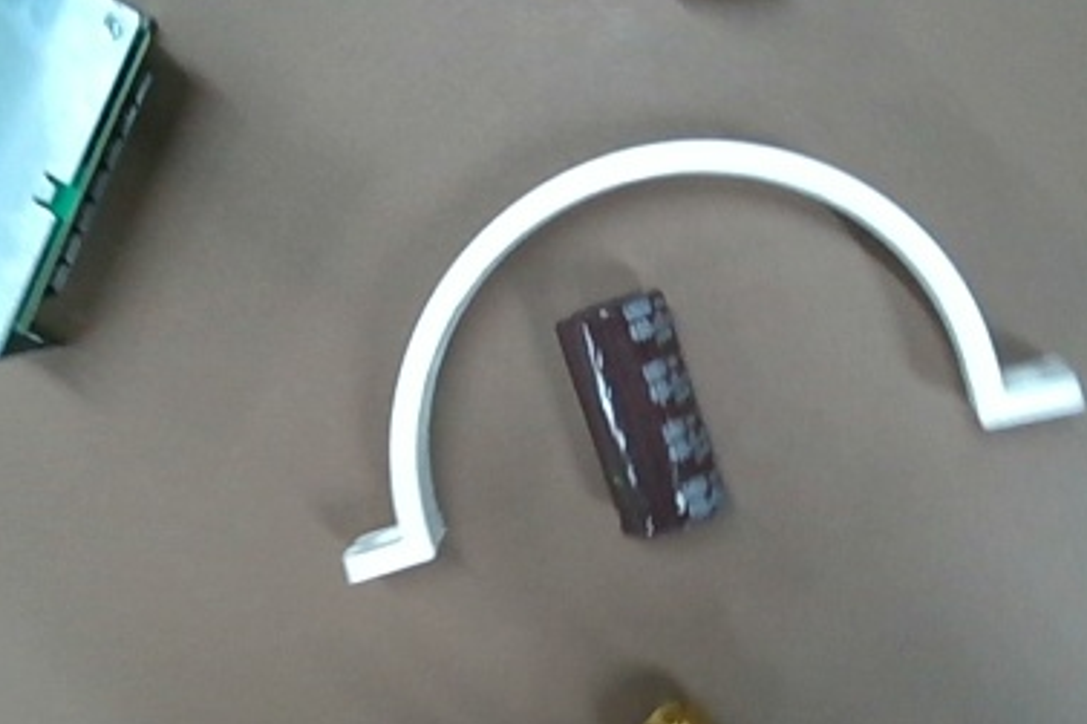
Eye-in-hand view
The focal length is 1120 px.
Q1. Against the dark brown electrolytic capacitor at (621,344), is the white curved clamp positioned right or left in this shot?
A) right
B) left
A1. A

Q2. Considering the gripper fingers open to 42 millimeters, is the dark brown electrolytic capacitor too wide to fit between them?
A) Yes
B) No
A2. B

